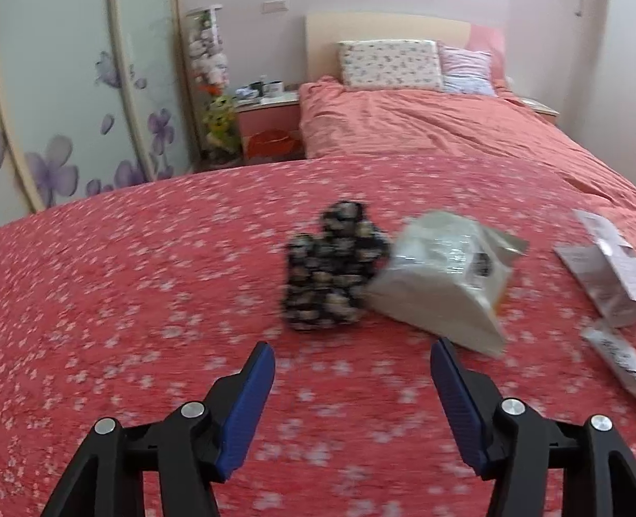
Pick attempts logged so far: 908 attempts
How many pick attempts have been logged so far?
908 attempts
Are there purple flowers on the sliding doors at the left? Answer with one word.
Yes
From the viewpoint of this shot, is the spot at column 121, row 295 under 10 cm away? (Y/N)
N
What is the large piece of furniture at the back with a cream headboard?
It is a bed.
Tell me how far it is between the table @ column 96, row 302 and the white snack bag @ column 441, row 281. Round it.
Approx. 28 cm
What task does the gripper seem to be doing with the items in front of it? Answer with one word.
Picking
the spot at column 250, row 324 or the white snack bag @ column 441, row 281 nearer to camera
The white snack bag @ column 441, row 281
